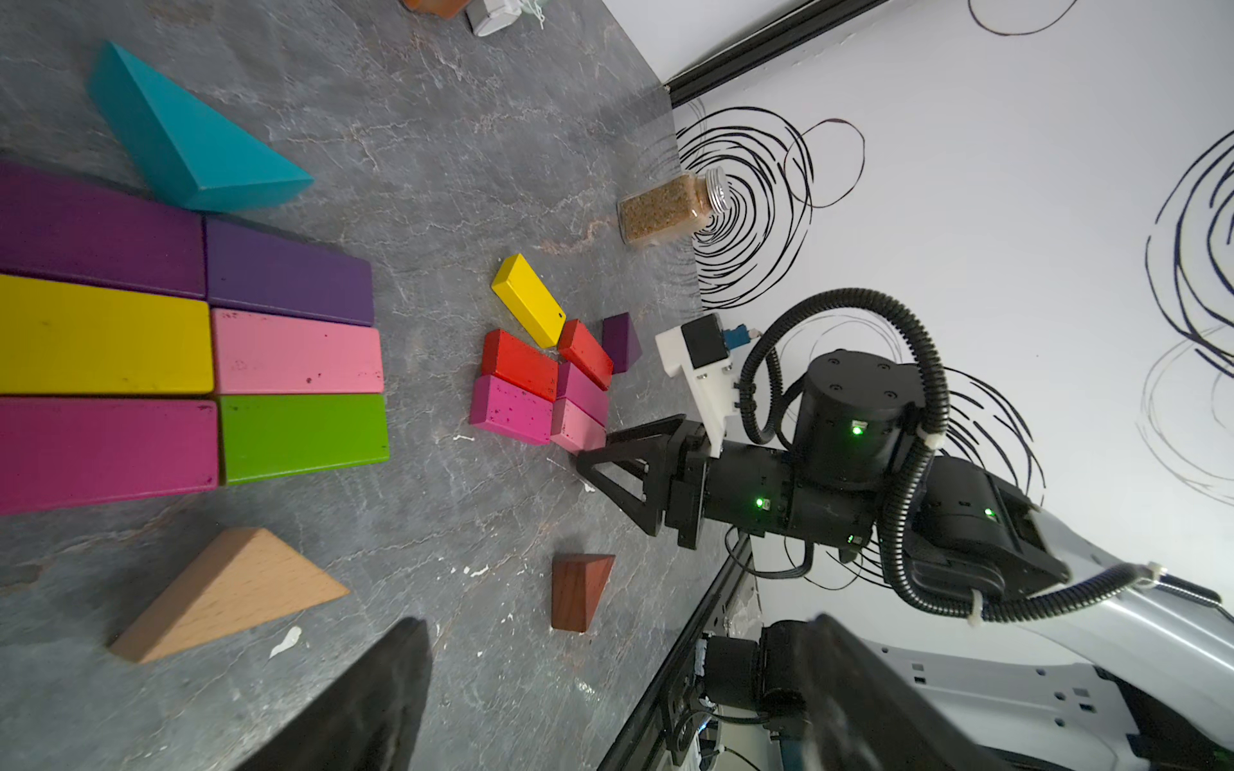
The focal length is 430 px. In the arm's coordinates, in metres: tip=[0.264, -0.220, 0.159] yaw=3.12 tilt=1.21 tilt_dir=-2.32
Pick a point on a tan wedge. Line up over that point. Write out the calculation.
Tan wedge: at (226, 592)
Where the gripper would land: (315, 598)
Gap right in the picture ≈ -0.027 m
Gap up in the picture ≈ 0.004 m
Picture right, in the arm's axes = (cos(yaw), sin(yaw)) = (cos(3.12), sin(3.12)) = (-1.000, 0.022)
Picture up, in the arm's axes = (-sin(yaw), cos(yaw)) = (-0.022, -1.000)
Move = gap right * picture right + gap up * picture up = -0.027 * (-1.000, 0.022) + 0.004 * (-0.022, -1.000) = (0.027, -0.005) m
Goal = tip + move = (0.264, -0.220) + (0.027, -0.005) = (0.291, -0.225) m
Length of the move = sqrt(0.027^2 + (-0.005)^2) = 0.027 m
Lined up before moving (within 0.02 m)? 0.027 >= 0.02, so no
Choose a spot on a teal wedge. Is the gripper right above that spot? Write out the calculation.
Teal wedge: at (187, 146)
Where the gripper would land: (315, 598)
Gap right in the picture ≈ -0.065 m
Gap up in the picture ≈ 0.133 m
Picture right, in the arm's axes = (cos(yaw), sin(yaw)) = (cos(3.12), sin(3.12)) = (-1.000, 0.022)
Picture up, in the arm's axes = (-sin(yaw), cos(yaw)) = (-0.022, -1.000)
Move = gap right * picture right + gap up * picture up = -0.065 * (-1.000, 0.022) + 0.133 * (-0.022, -1.000) = (0.062, -0.134) m
Goal = tip + move = (0.264, -0.220) + (0.062, -0.134) = (0.326, -0.354) m
Length of the move = sqrt(0.062^2 + (-0.134)^2) = 0.148 m
Lined up (within 0.02 m)? 0.148 >= 0.02, so no
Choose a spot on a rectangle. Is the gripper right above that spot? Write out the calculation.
Rectangle: at (200, 348)
Where the gripper would land: (315, 598)
Gap right in the picture ≈ -0.045 m
Gap up in the picture ≈ 0.077 m
Picture right, in the arm's axes = (cos(yaw), sin(yaw)) = (cos(3.12), sin(3.12)) = (-1.000, 0.022)
Picture up, in the arm's axes = (-sin(yaw), cos(yaw)) = (-0.022, -1.000)
Move = gap right * picture right + gap up * picture up = -0.045 * (-1.000, 0.022) + 0.077 * (-0.022, -1.000) = (0.043, -0.078) m
Goal = tip + move = (0.264, -0.220) + (0.043, -0.078) = (0.307, -0.298) m
Length of the move = sqrt(0.043^2 + (-0.078)^2) = 0.089 m
Lined up (within 0.02 m)? 0.089 >= 0.02, so no
